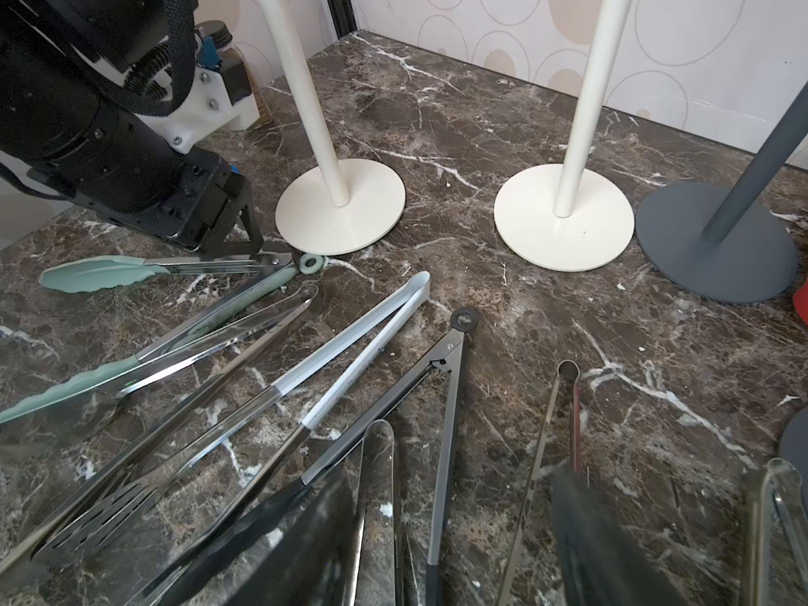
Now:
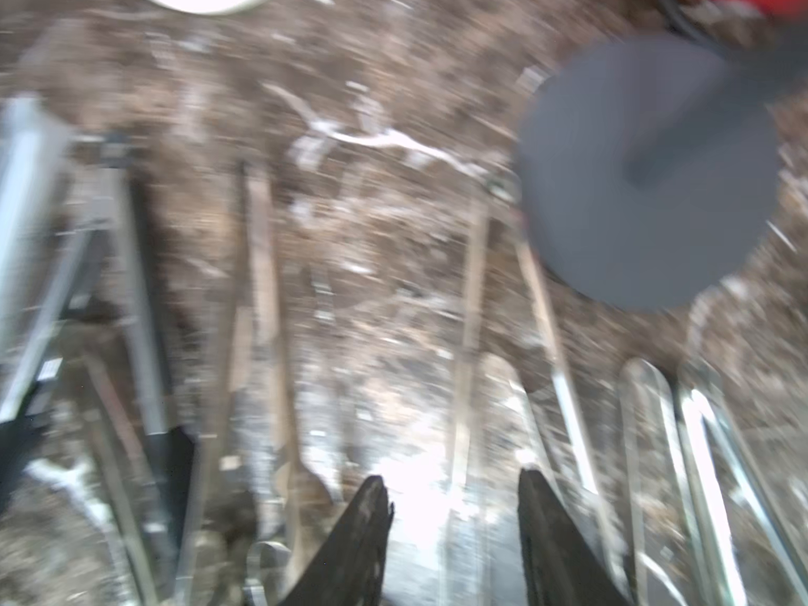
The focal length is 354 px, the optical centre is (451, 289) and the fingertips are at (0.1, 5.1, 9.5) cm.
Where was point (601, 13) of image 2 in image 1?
out of view
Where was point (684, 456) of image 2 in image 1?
out of view
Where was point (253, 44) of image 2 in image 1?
[569, 295]
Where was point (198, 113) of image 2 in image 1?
[518, 319]
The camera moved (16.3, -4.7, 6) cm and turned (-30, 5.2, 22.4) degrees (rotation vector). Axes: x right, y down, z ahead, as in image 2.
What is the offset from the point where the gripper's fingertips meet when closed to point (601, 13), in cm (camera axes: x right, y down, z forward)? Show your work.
In image 1: out of view, so can't triangulate
Depth by eye ≈ 19.9 cm
Right of the camera ≈ 8.4 cm
Down from the camera ≈ -14.5 cm
From the fingertips = (right, down, depth) − fingertips = (8.4, -14.5, 19.9) − (0.1, 5.1, 9.5) = (8.3, -19.6, 10.4) cm
If I closed now, would that point be between the fingertips? no
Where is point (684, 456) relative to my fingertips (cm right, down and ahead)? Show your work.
In image 1: out of view, so can't triangulate
Depth by eye ≈ 17.6 cm
Right of the camera ≈ 11.6 cm
Down from the camera ≈ 7.7 cm
From the fingertips = (right, down, depth) − fingertips = (11.6, 7.7, 17.6) − (0.1, 5.1, 9.5) = (11.5, 2.6, 8.1) cm
If I closed now, would that point be between the fingertips? no
